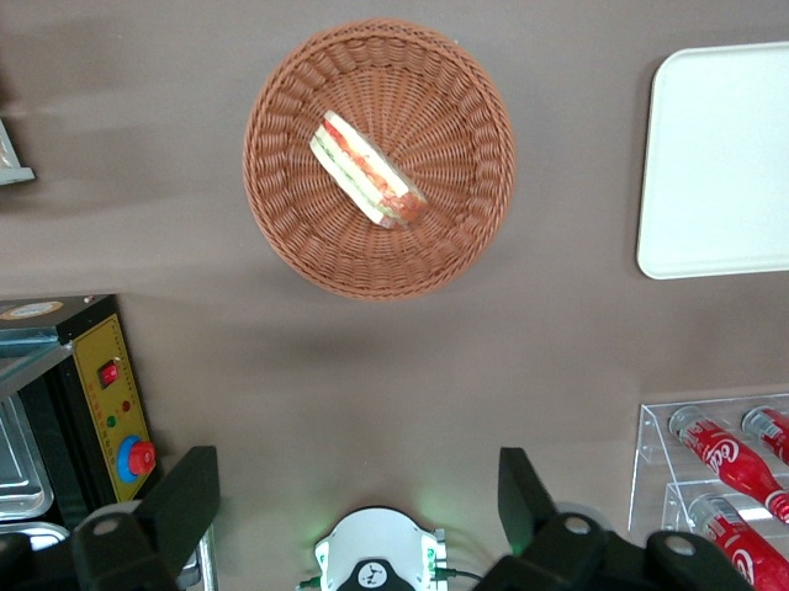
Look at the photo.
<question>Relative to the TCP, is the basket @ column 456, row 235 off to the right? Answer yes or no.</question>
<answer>yes</answer>
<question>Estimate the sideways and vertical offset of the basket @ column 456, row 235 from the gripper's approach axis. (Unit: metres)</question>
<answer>It's 0.084 m to the right and 0.062 m up in the gripper's frame.</answer>
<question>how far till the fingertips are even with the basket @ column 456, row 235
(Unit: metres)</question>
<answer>About 0.421 m along the axis.</answer>
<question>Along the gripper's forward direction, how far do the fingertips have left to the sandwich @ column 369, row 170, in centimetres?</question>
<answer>33.3 cm or so.</answer>
